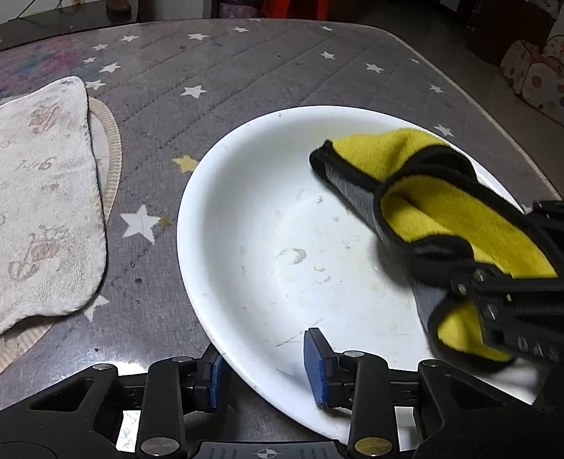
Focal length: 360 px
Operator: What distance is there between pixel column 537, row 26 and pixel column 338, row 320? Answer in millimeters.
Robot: Around 3889 millimeters
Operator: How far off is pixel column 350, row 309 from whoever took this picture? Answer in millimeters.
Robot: Around 189 millimeters
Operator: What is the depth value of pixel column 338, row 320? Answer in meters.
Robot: Around 0.184 meters
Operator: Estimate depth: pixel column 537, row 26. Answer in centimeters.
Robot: Around 242.9 centimeters
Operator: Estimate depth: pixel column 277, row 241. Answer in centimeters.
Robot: Around 21.0 centimeters
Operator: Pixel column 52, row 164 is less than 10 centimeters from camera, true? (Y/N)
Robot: N
